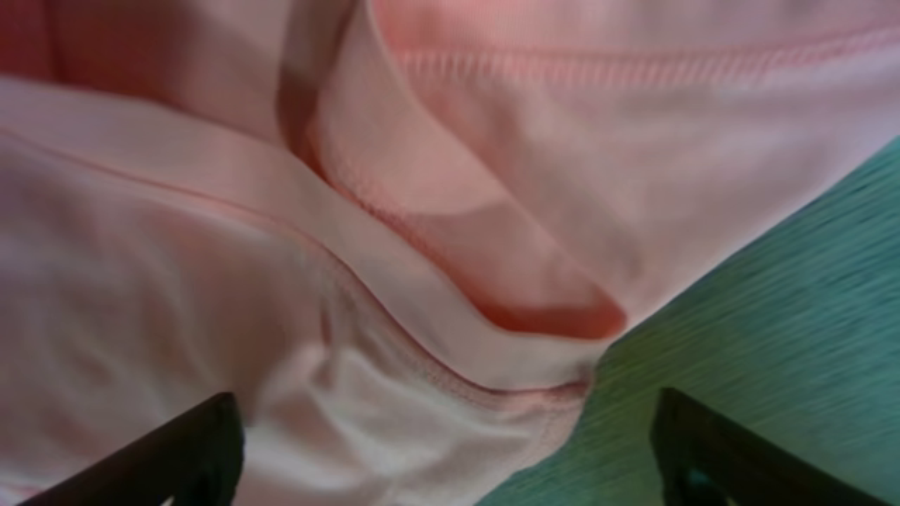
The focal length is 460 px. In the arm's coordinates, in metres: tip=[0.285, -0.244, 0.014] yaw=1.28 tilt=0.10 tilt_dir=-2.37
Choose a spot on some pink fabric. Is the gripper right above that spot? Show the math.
Pink fabric: pixel (360, 203)
Spot straight below the gripper: (449, 397)
Error right in the image: about -0.020 m
Error up in the image: about 0.040 m
Image right, in the arm's axes = (cos(yaw), sin(yaw)) = (cos(1.28), sin(1.28)) = (0.287, 0.958)
Image up, in the arm's axes = (-sin(yaw), cos(yaw)) = (-0.958, 0.287)
Move = error right * image right + error up * image up = -0.020 * (0.287, 0.958) + 0.040 * (-0.958, 0.287) = (-0.044, -0.008) m
Target = tip + move = (0.285, -0.244) + (-0.044, -0.008) = (0.241, -0.252) m
Length of the move = sqrt((-0.044)^2 + (-0.008)^2) = 0.045 m
Lined up (within 0.02 m)? 0.045 >= 0.02, so no
